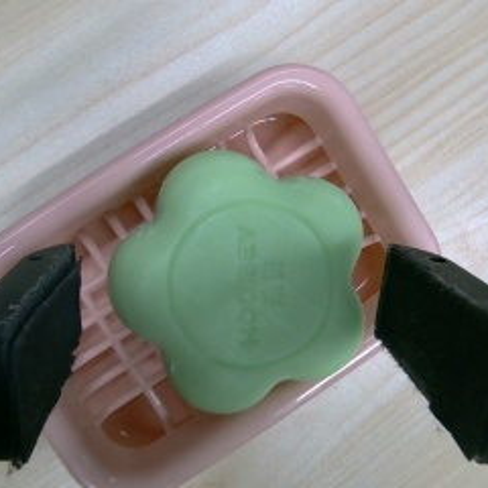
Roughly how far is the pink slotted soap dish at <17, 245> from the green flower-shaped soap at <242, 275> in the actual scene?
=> 6.3 centimetres
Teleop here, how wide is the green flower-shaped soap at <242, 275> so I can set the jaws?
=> 5.9 centimetres
